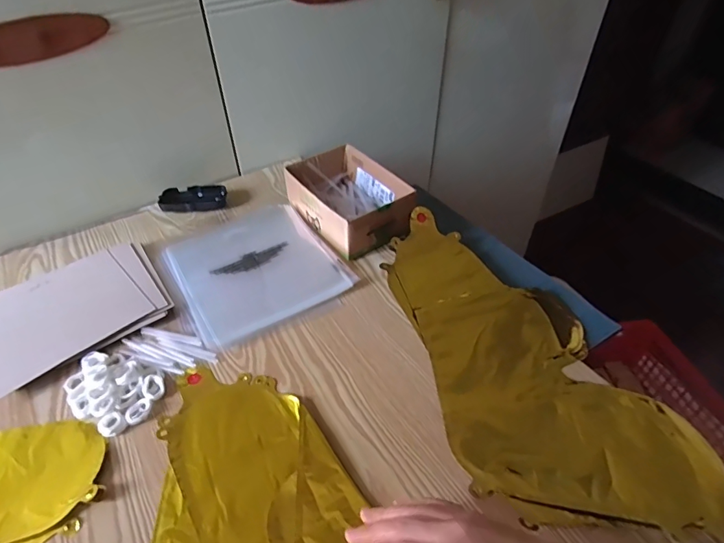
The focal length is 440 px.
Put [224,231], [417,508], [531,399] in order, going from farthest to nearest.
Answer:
[224,231], [531,399], [417,508]

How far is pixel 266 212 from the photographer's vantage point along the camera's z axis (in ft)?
2.35

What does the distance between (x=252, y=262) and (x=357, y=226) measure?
16.0 cm

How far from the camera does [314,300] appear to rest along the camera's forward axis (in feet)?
1.90

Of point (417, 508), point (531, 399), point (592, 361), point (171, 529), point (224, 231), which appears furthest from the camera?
point (592, 361)

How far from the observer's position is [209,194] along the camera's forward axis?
2.445 ft

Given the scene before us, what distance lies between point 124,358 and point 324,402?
0.24 m

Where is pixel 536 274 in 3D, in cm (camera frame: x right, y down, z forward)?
(25.2, 0.4, 66.8)

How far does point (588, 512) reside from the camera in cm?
40.1

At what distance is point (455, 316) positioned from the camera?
0.56 meters

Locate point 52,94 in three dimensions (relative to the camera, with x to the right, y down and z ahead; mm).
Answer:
(-438, -250, 592)

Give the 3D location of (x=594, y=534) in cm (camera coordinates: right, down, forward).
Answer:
(19.5, 22.2, 38.9)

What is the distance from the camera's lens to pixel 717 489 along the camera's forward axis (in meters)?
0.42

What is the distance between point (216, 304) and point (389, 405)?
263mm

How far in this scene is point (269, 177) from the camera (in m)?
0.82

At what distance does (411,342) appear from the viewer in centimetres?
53.6

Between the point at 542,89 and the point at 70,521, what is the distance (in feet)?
4.69

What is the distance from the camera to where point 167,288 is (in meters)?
0.59

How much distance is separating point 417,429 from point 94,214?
24.27 inches

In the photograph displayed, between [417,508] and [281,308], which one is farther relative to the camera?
[281,308]

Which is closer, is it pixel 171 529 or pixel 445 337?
pixel 171 529

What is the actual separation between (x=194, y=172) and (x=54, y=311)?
1.087ft

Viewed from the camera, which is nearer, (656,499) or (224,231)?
(656,499)
